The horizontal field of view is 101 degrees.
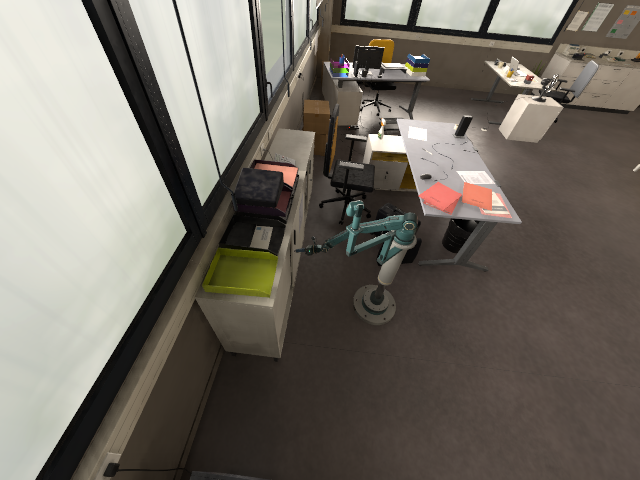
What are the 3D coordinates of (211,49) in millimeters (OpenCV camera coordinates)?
(-586, -1030, 1437)

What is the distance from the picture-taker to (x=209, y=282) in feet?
4.72

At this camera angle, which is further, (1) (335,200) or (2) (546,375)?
(1) (335,200)

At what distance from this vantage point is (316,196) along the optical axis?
3.40 m

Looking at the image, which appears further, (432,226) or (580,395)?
(432,226)

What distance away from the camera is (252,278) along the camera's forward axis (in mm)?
1472

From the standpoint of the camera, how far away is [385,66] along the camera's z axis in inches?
176.31

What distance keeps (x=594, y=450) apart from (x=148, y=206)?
3.06 meters

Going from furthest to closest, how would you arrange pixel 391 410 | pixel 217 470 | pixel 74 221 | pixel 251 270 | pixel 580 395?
pixel 580 395 > pixel 391 410 > pixel 217 470 > pixel 251 270 > pixel 74 221

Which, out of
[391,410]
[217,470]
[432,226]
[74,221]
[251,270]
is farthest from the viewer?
[432,226]

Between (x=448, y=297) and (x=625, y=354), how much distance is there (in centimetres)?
145.4

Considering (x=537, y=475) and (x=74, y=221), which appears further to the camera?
(x=537, y=475)

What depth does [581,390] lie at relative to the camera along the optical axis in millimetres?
2035

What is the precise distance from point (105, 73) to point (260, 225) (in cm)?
105.2

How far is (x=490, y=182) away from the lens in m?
2.51

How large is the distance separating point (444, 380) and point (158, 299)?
6.671 feet

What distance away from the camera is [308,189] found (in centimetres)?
291.0

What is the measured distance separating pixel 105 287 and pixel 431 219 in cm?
315.7

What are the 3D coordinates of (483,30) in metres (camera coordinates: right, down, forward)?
(3.452, -4.423, 5.612)

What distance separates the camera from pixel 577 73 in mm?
5468

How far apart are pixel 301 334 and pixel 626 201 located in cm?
489.7

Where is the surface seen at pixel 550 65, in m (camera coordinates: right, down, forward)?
(5.069, -3.837, 5.846)

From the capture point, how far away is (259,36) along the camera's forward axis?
204.8cm
